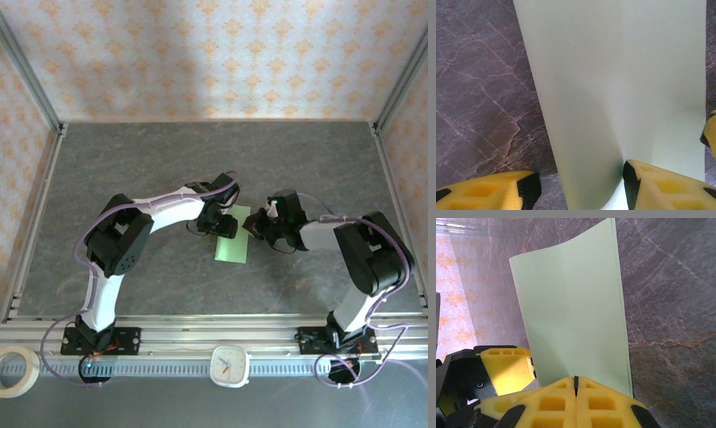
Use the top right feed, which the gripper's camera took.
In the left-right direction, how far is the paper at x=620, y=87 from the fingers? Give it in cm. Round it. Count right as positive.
2
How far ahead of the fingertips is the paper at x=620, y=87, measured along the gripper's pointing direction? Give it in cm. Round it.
1
